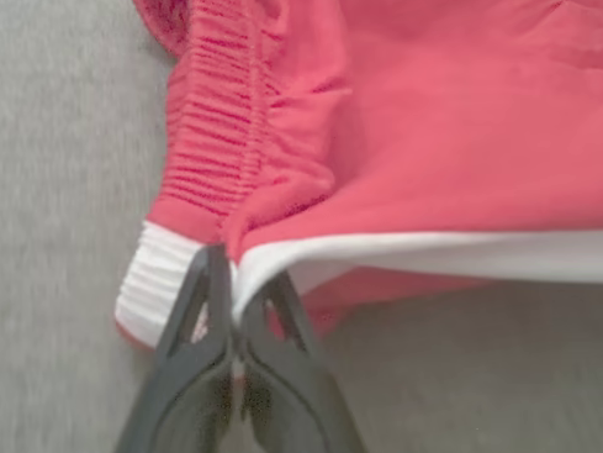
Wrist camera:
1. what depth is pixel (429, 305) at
Maybe 14.7 centimeters.
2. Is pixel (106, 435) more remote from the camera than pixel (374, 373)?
No
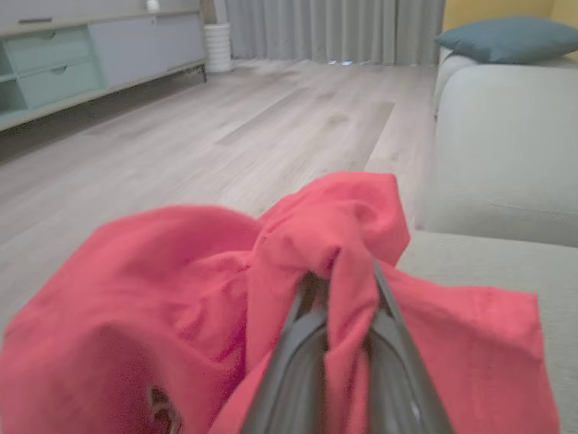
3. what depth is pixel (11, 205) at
Maybe 140.6 centimeters.
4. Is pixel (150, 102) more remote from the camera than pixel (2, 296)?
Yes
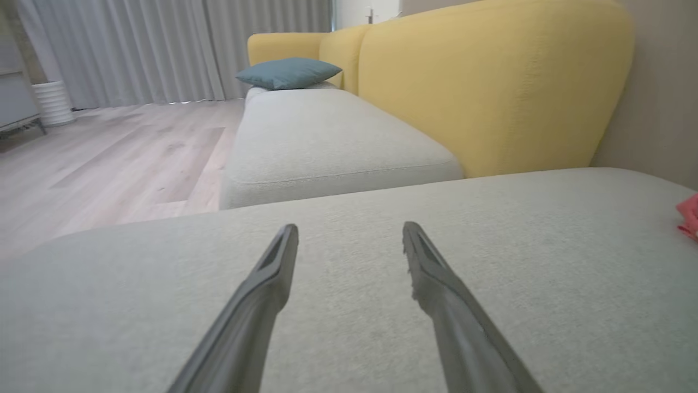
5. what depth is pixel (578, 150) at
Maybe 60.9 centimeters.
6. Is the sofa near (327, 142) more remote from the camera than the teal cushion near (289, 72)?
No
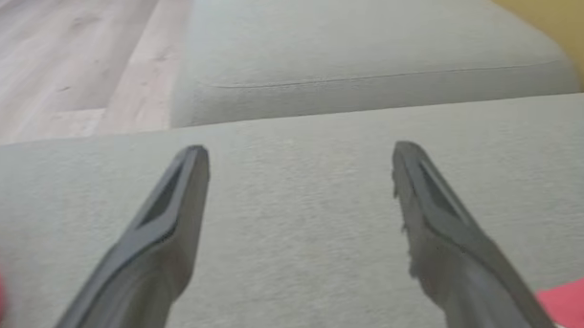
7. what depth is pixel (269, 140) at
Maybe 39.7 centimeters.
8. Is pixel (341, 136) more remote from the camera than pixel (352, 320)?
Yes
